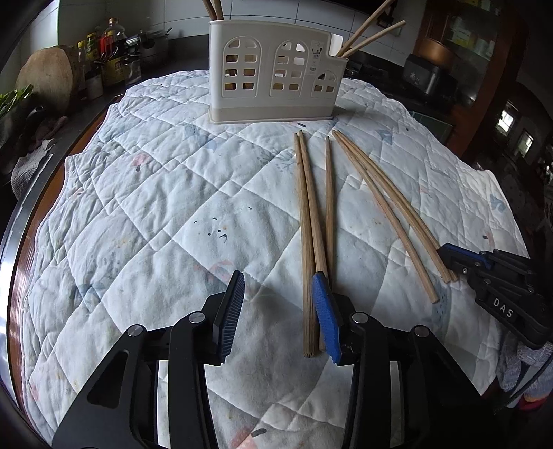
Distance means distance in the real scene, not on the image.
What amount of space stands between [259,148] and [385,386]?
0.763 feet

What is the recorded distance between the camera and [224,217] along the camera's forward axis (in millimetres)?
164

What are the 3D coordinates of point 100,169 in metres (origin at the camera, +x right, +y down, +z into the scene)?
(-0.216, -0.065, 0.184)

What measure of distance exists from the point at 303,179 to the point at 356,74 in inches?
32.04

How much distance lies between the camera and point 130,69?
1.456 feet

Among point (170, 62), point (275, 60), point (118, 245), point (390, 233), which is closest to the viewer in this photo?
point (118, 245)

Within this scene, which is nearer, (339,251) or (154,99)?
(339,251)

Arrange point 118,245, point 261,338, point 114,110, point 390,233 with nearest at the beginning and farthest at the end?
point 261,338 → point 118,245 → point 390,233 → point 114,110

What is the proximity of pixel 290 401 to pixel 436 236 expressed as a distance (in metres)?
0.20

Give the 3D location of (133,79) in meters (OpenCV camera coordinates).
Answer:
(-0.500, -0.494, 0.473)

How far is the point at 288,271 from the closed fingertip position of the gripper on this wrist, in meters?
0.01

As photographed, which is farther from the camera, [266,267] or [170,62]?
[170,62]

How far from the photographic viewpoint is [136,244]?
13.9 centimetres

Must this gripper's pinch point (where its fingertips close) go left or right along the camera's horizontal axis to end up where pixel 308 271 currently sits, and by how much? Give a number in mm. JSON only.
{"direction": "right", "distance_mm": 20}

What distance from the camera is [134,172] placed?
7.34 inches

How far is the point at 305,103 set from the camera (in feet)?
0.88

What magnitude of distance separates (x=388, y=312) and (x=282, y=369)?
0.09m

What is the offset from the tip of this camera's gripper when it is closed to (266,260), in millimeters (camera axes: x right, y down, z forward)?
(-9, -9, 17)

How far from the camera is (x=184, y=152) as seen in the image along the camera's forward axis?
0.21m

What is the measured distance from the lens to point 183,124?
9.88 inches

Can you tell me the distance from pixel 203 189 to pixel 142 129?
0.595ft

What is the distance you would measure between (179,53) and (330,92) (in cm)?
93.4

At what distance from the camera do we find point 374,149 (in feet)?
0.89

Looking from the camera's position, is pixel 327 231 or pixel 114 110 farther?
pixel 114 110

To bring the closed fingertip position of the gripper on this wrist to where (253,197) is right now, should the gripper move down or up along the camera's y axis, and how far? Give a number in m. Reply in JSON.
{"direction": "up", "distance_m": 0.057}

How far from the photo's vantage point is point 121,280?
0.12m

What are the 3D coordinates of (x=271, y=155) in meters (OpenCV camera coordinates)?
(-0.008, -0.073, 0.221)
